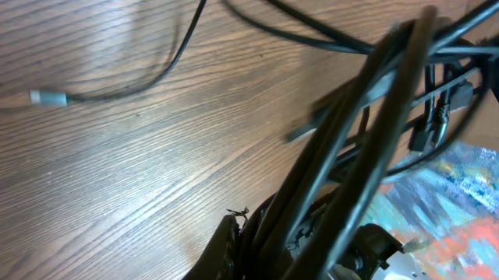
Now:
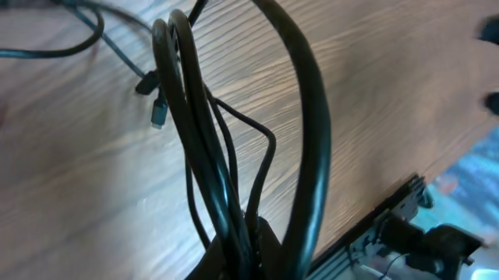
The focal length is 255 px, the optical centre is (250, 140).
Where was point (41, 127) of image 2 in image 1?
out of view
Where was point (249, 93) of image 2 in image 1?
[193, 66]
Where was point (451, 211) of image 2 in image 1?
[385, 209]
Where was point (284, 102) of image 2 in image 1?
[232, 82]
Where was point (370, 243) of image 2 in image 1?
[304, 235]
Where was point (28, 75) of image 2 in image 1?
out of view
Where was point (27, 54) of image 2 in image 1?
out of view
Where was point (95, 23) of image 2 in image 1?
out of view
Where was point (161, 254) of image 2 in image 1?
[70, 234]
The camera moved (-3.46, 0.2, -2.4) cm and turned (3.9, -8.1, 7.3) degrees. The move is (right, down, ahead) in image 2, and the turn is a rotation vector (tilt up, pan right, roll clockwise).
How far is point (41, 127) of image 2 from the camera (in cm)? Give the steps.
Match in image 1: out of view, so can't triangulate
Depth ≈ 25.5 cm
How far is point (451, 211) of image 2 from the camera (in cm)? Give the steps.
Match in image 1: (385, 209)
Lens distortion: small
Without the rotation = (385, 209) rotated by (-3.9, 8.1, -7.3) degrees = (449, 213)
Disparity in x = 449 - 451 = -2 px, too small to triangulate
Depth ≈ 105.4 cm
